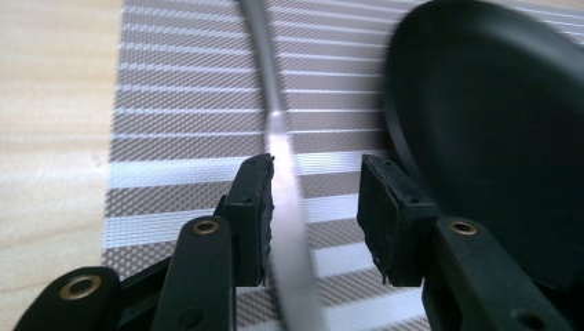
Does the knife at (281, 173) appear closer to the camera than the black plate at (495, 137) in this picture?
yes
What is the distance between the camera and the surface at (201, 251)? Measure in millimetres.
I'd estimate 62 mm.
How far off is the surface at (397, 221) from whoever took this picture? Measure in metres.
I'd say 0.074 m.
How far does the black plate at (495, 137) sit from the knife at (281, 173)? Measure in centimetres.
About 13.2 cm.
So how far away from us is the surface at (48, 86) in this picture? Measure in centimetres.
12.6 cm.
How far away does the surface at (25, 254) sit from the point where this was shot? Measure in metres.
Close to 0.099 m.
